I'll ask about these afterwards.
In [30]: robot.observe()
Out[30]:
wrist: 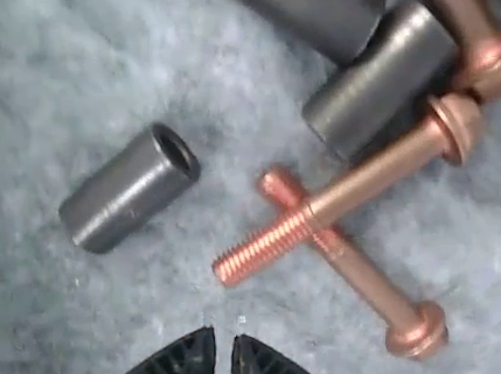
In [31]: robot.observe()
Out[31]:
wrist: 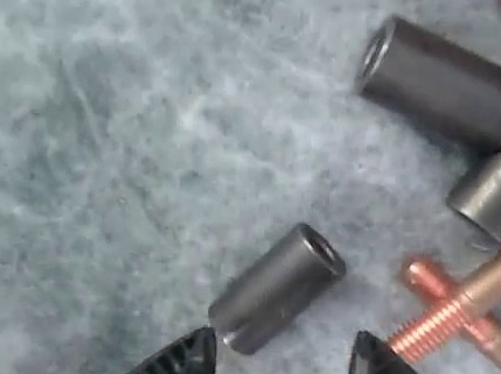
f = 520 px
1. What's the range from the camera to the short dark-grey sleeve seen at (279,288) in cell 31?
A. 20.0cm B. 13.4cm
B.
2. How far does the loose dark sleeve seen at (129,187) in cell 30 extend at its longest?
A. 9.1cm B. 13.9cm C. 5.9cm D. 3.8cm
D.
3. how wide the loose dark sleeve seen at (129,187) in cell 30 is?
1.7cm
